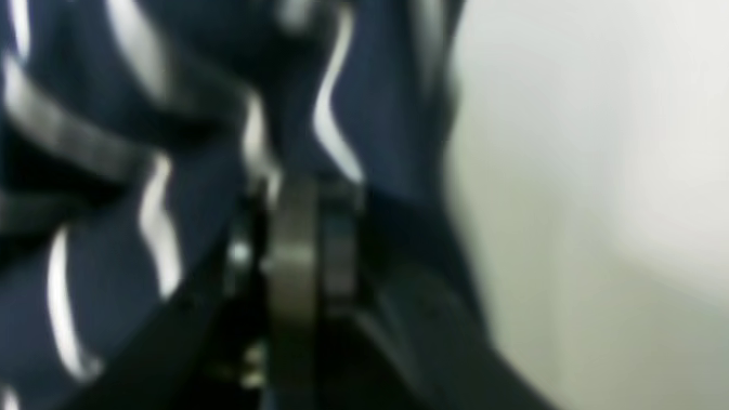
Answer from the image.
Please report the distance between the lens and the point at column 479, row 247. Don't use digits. Twelve centimetres
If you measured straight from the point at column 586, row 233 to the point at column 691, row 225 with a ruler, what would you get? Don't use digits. Two centimetres
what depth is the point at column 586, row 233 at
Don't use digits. Twelve centimetres
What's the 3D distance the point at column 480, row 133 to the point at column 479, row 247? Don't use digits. Two centimetres
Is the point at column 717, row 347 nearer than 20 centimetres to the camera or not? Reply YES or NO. YES
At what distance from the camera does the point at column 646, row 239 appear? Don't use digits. Twelve centimetres
